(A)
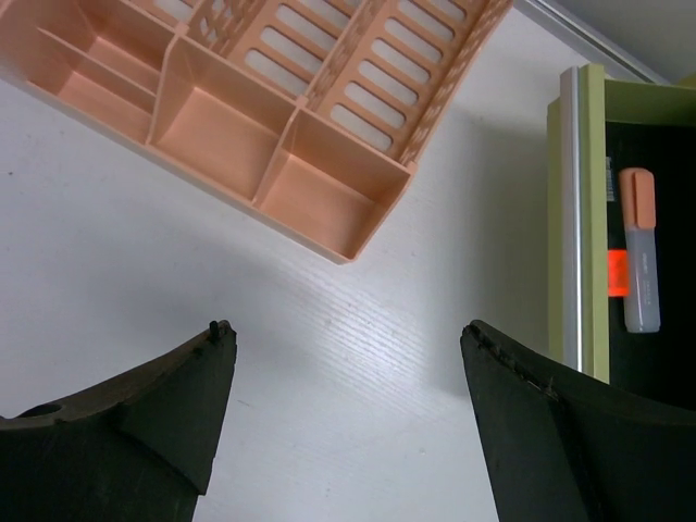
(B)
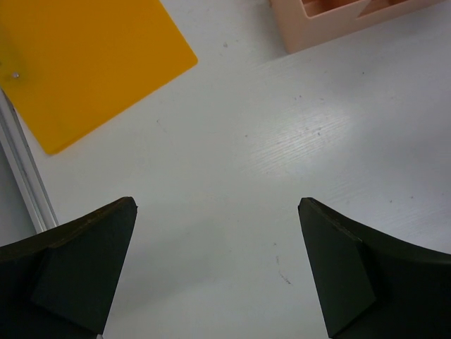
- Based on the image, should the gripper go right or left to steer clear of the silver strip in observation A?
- Left.
